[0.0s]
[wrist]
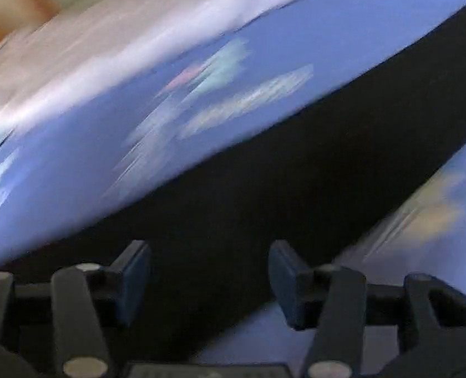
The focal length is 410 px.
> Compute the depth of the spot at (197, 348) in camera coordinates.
Approximately 9.7 in.
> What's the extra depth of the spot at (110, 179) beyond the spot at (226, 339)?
Approximately 14.0 in.
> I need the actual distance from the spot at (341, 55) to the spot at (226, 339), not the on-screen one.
Approximately 16.5 in.
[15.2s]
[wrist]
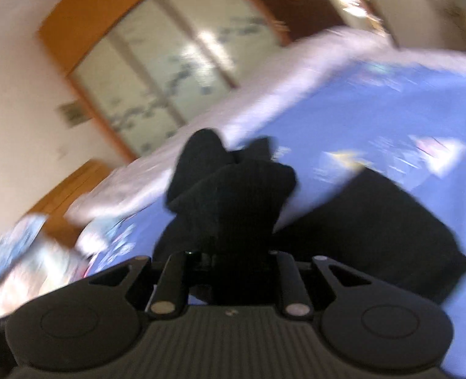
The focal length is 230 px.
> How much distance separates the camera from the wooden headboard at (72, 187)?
Approximately 56.9 in.
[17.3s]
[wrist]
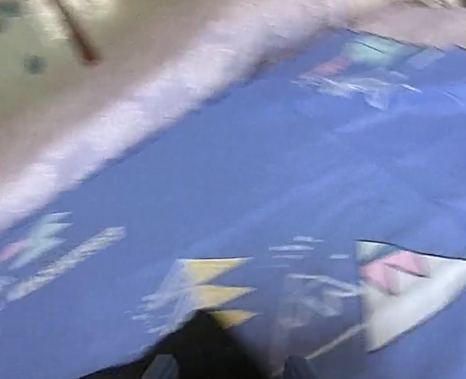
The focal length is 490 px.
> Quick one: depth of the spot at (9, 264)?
Approximately 27.3 in.
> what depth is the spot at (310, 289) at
Approximately 13.3 in.
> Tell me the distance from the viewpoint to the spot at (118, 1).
Approximately 80.4 in.
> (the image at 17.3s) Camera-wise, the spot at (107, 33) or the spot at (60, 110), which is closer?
The spot at (60, 110).
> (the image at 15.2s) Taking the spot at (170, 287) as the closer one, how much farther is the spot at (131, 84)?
Approximately 76.3 in.
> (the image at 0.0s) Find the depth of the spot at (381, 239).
Approximately 9.2 in.
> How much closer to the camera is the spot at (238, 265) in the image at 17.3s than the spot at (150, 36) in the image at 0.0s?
17.0 in.
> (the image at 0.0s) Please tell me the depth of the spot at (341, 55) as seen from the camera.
Approximately 20.6 in.
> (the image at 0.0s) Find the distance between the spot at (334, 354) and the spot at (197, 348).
Approximately 7.8 in.
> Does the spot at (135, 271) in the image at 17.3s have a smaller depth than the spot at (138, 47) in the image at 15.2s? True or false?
True.
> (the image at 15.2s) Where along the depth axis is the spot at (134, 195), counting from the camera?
Approximately 43.5 in.
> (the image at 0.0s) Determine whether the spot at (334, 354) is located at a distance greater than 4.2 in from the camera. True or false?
False.
